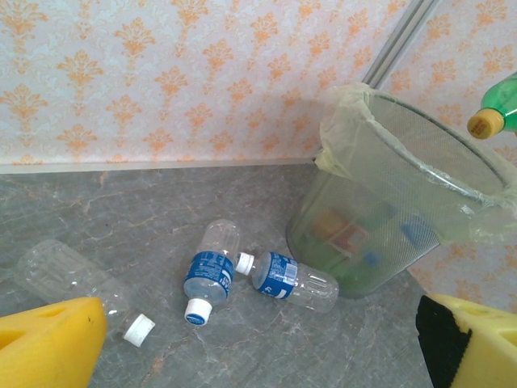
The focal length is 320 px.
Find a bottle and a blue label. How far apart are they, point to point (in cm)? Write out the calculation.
Bottle: pixel (51, 271), depth: about 34.5 cm
Blue label: pixel (277, 286), depth: about 46.7 cm
Difference in the image plane: about 26.1 cm
Depth difference = 46.7 - 34.5 = 12.2 cm
Straight-line distance = sqrt(difference in the image plane^2 + depth difference^2) = sqrt(26.1^2 + 12.2^2) = 28.8 cm
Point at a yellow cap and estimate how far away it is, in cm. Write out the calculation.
Location: (485, 124)
Edges: (477, 111), (493, 135)
Apparent span = sqrt((493 - 477)^2 + (135 - 111)^2) = 29 px
True span: about 3.1 cm
Depth = focal length * true span / apparent span = 320 * 3.1 / 29 = 34.2 cm
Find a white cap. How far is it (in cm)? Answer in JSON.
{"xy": [142, 325], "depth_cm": 35.4}
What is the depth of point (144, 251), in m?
0.47
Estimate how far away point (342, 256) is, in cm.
50.9
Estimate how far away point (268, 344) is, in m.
0.44
